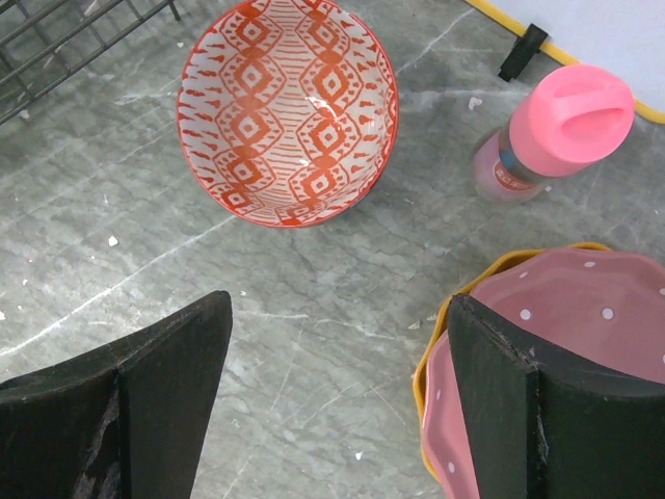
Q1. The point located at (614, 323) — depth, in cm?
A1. 26.7cm

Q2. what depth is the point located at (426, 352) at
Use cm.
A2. 27.6cm

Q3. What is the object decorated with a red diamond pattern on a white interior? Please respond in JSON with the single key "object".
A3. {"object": "bowl"}

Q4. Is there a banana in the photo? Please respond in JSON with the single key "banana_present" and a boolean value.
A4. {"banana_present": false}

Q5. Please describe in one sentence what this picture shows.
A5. Two dark gripper fingers extend over a grey marble-patterned surface holding a red-and-white patterned bowl, a pink-lidded bottle, pink dishware with a yellow-edged piece beneath it, and part of a dark wire rack.

